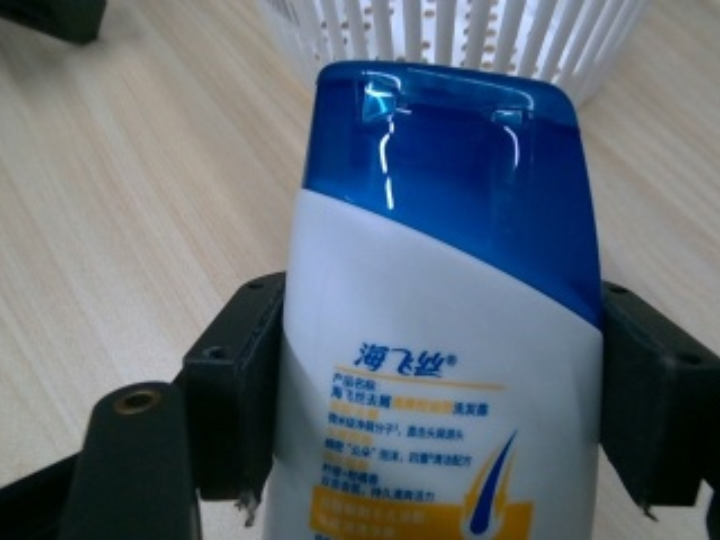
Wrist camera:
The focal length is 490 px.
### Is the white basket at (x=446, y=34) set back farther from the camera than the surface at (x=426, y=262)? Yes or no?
Yes

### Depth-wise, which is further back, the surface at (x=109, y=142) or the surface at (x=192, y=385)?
The surface at (x=109, y=142)

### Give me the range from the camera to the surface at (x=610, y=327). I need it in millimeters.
80 mm

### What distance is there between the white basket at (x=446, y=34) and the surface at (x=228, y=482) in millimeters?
115 mm

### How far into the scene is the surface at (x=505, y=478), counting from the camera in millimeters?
71 mm

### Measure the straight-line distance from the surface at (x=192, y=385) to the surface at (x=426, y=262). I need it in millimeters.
37 mm

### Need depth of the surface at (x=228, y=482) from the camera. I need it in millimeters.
73 mm

